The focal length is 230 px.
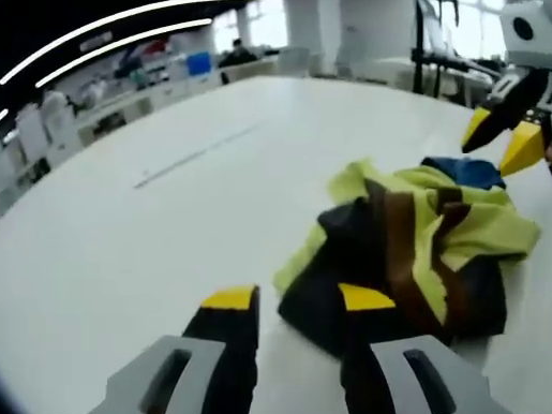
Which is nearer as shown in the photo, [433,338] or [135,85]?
[433,338]

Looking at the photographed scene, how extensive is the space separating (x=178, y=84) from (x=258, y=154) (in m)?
2.06

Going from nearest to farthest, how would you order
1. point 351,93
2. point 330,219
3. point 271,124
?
1. point 330,219
2. point 271,124
3. point 351,93

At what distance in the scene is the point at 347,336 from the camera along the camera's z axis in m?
0.08

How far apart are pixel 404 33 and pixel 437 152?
4.51m

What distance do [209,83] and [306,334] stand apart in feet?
7.93

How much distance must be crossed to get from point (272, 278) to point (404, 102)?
0.55 metres

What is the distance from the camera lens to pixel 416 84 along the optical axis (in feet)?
2.27

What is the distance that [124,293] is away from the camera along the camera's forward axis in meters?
0.16

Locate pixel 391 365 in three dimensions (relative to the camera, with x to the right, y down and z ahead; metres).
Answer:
(0.033, 0.049, 0.050)

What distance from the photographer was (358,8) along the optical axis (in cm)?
302.7

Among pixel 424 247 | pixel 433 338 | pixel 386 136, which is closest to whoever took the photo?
pixel 433 338

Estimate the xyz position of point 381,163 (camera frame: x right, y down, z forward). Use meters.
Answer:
(0.132, -0.054, 0.262)

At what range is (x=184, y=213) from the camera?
0.787 feet

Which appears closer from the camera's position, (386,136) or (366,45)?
(386,136)

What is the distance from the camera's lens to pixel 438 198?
10.7 centimetres

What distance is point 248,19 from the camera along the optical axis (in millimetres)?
4271

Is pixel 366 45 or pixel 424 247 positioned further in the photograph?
pixel 366 45

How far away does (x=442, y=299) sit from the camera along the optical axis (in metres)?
0.08

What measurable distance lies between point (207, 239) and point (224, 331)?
0.14 meters

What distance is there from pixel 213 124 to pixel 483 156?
53.2 centimetres

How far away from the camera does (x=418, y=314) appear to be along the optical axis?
3.42 inches

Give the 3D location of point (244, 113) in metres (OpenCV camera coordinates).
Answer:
(-0.076, -0.219, 0.502)
